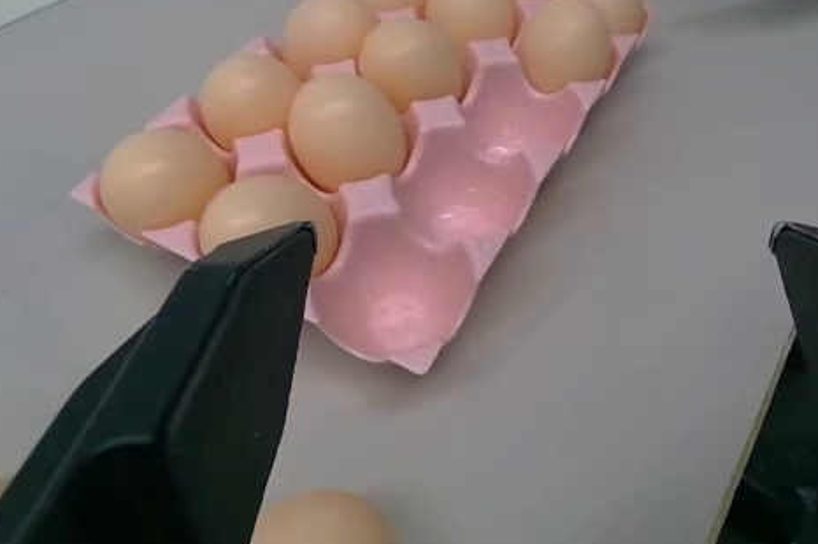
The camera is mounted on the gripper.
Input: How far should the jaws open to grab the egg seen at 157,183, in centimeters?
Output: 3.7 cm
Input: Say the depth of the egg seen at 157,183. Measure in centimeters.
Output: 21.5 cm
